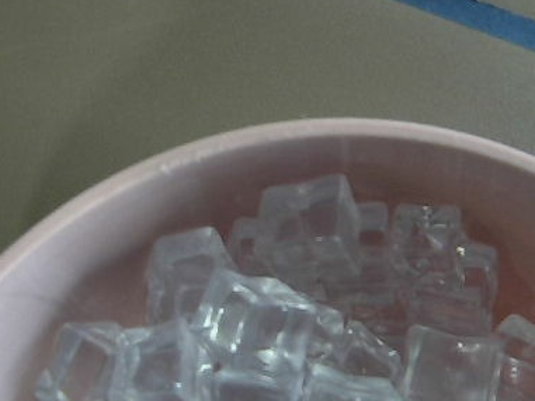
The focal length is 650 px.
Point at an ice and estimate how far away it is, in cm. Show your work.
Position in the image: (452, 369)
Edges: (407, 363), (497, 377)
Size in pixels = √((497 − 407)² + (377 − 363)²) = 91 px
Physical size ≈ 2.5 cm
Distance = focal length × physical size / size in pixels = 650 × 2.5 / 91 = 17.9 cm
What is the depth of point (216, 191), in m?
0.166
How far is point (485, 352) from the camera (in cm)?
18.2
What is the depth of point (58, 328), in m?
0.180
